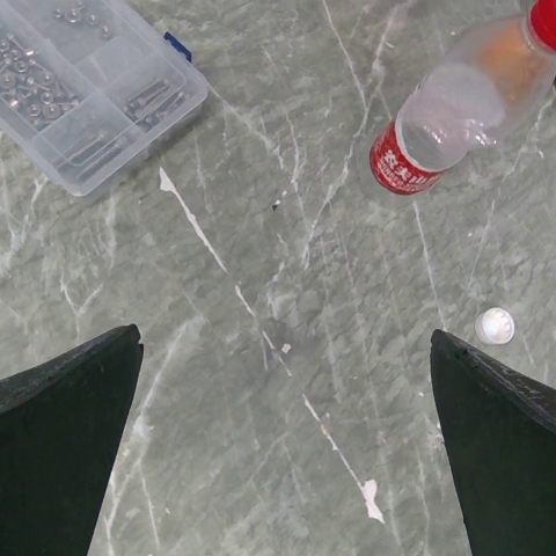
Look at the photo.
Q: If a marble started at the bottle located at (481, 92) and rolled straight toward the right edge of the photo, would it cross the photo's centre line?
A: No
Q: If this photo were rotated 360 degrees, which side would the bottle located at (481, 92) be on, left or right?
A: Right
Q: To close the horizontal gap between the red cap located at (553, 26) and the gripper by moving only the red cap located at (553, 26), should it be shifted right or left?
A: Left
